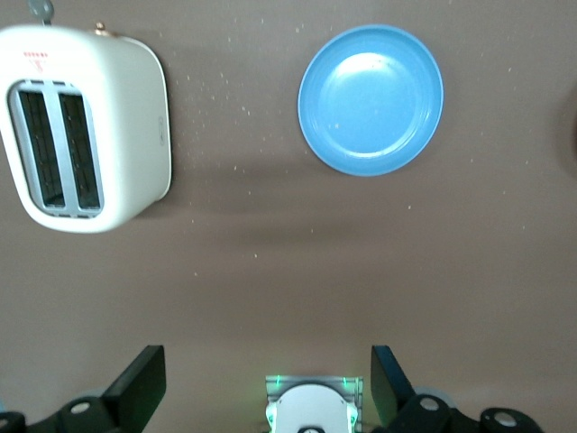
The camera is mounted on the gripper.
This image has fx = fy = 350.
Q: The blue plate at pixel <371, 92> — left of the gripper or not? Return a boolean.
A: false
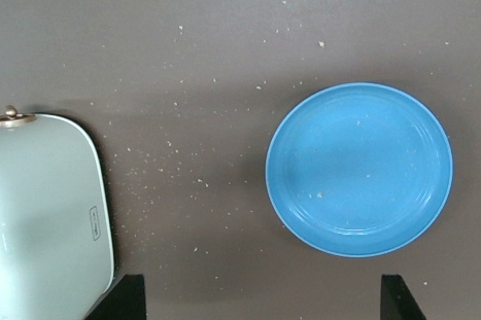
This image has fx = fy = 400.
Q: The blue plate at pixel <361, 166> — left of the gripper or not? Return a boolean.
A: false
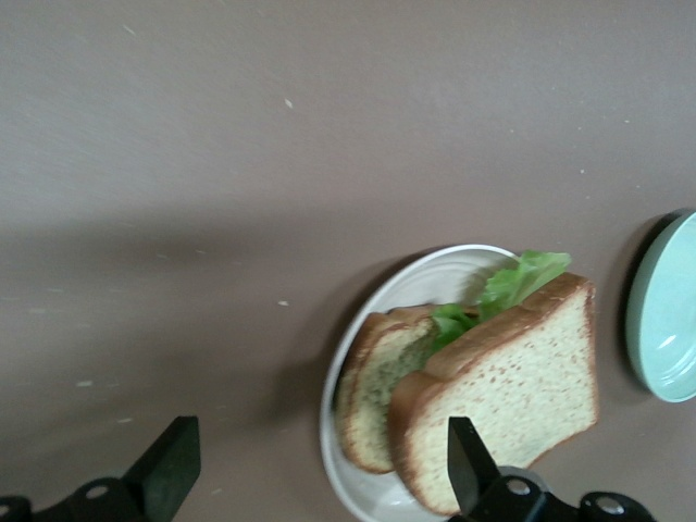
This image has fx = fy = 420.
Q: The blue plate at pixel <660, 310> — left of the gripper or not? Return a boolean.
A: false
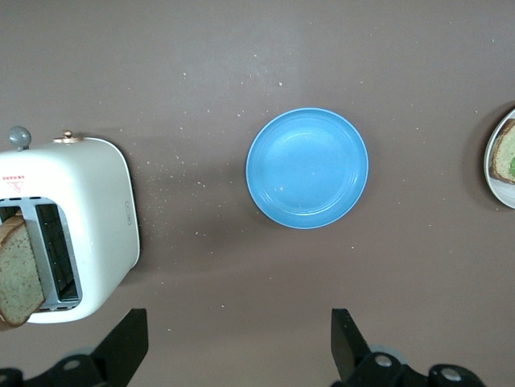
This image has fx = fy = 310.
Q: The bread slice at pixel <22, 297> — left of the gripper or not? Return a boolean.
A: true
